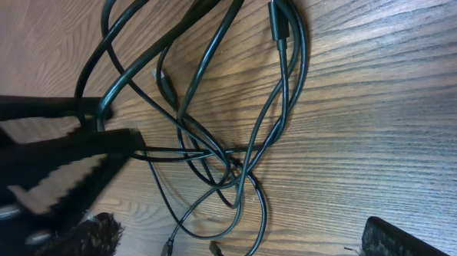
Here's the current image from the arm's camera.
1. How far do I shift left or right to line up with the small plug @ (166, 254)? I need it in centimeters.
left 12.8 centimeters
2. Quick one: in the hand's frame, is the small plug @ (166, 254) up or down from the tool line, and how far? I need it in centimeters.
down 27.2 centimeters
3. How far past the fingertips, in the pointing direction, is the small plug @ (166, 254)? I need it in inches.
about 8.5 inches
